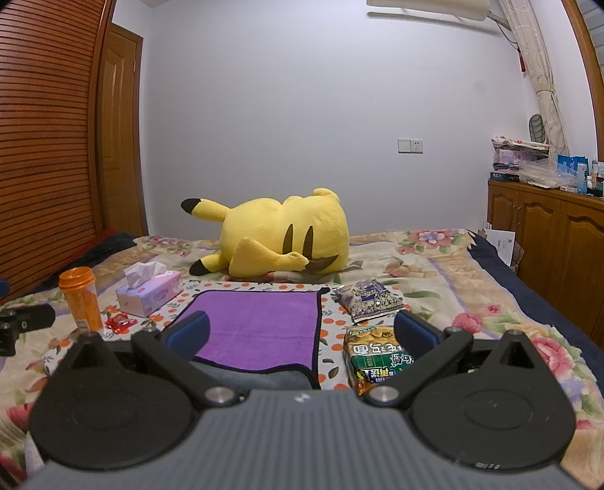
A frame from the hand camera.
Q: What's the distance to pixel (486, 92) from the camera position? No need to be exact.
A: About 5 ft.
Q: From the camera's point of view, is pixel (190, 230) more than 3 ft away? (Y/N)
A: Y.
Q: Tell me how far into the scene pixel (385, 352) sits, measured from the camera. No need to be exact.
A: About 1 ft.
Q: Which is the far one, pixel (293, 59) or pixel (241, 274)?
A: Pixel (293, 59).
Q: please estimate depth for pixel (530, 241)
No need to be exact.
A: About 4 ft.
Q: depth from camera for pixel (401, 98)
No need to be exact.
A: About 5 ft.
